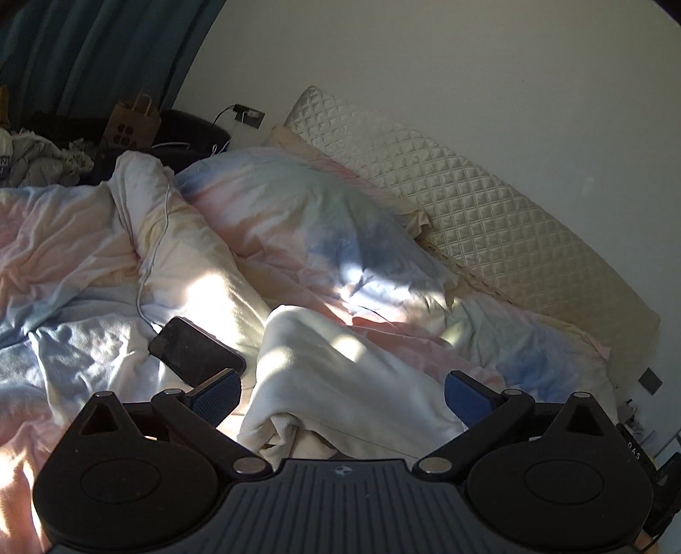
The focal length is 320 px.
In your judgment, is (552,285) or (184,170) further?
(552,285)

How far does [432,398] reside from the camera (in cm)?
40.4

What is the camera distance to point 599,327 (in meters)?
0.981

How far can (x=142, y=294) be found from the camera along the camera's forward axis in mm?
466

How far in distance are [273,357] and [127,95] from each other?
72.71 inches

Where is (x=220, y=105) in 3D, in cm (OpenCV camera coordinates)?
(-67.0, -101.8, 138.8)

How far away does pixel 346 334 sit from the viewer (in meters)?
0.439

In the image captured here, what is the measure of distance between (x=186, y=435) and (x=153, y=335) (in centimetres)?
44.6

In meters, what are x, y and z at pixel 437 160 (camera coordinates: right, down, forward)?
(0.336, -0.487, 1.039)

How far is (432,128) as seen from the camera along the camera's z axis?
1.053 metres

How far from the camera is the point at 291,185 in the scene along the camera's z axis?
2.277 feet

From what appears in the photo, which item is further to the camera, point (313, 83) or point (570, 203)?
point (313, 83)

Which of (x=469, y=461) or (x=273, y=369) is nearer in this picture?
(x=469, y=461)

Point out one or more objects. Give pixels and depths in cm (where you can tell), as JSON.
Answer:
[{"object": "thin white cable", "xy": [153, 255]}, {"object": "pastel duvet", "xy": [298, 221], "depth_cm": 68.5}, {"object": "white garment", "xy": [340, 374], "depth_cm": 37.0}, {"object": "black phone", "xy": [196, 352], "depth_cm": 41.0}, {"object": "quilted cream headboard cushion", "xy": [468, 204], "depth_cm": 103.8}, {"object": "brown paper bag", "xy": [132, 123], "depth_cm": 112.6}]

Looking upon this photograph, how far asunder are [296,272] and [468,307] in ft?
1.602

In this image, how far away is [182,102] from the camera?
4.899ft

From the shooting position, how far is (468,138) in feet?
3.333

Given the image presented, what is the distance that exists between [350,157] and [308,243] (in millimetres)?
600
